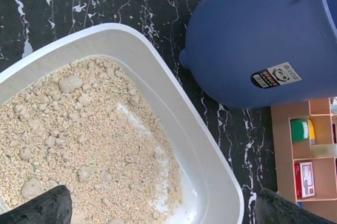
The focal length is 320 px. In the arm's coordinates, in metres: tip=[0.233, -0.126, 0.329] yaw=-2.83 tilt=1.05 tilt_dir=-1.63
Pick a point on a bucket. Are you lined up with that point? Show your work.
Bucket: pixel (304, 33)
Where the gripper would land, going straight down: (37, 181)
Error right in the picture: about 0.209 m
Error up in the picture: about 0.153 m
Picture right, in the arm's axes = (cos(yaw), sin(yaw)) = (cos(-2.83), sin(-2.83)) = (-0.952, -0.307)
Picture up, in the arm's axes = (-sin(yaw), cos(yaw)) = (0.307, -0.952)
Move = error right * picture right + error up * picture up = 0.209 * (-0.952, -0.307) + 0.153 * (0.307, -0.952) = (-0.152, -0.210) m
New position = tip + move = (0.233, -0.126) + (-0.152, -0.210) = (0.081, -0.336) m
Distance to move = sqrt((-0.152)^2 + (-0.210)^2) = 0.259 m
Lined up (within 0.02 m)? 0.259 >= 0.02, so no
